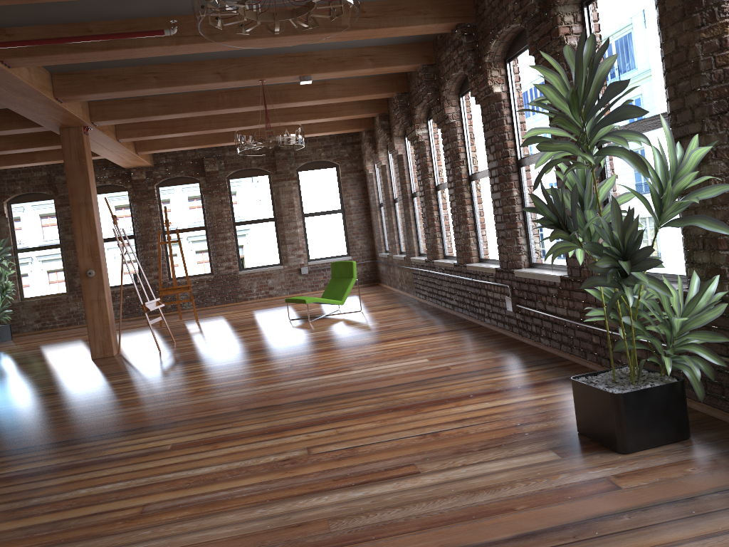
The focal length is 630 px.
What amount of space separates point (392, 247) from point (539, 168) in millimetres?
6445

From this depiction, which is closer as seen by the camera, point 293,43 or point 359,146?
point 293,43

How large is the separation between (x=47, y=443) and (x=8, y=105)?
399 cm

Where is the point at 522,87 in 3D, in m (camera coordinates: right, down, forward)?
(1.46, -1.45, 5.83)

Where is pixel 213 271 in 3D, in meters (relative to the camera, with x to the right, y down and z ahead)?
(-3.20, 0.57, 13.40)

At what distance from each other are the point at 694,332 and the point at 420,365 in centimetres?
281

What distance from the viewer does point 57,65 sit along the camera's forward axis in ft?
21.9

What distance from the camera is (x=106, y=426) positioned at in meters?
4.92

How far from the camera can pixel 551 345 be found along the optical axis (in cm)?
548

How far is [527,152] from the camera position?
591 centimetres

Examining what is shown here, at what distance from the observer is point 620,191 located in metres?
4.43

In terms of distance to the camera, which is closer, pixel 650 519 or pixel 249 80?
pixel 650 519

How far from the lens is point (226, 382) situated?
19.5ft

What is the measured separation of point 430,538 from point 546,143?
6.02 feet

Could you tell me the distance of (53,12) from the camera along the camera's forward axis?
5.26 meters

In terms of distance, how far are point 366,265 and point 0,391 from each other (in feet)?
26.5

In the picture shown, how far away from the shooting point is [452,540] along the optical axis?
2508 millimetres

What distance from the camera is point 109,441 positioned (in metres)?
4.50

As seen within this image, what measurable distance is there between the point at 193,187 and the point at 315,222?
269 cm

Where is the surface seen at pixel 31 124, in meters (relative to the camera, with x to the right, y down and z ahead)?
(-4.35, -1.56, 8.24)

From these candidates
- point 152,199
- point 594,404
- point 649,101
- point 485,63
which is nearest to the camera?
point 594,404

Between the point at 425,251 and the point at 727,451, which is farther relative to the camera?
the point at 425,251

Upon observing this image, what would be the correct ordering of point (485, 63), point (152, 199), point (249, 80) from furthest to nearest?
point (152, 199), point (249, 80), point (485, 63)
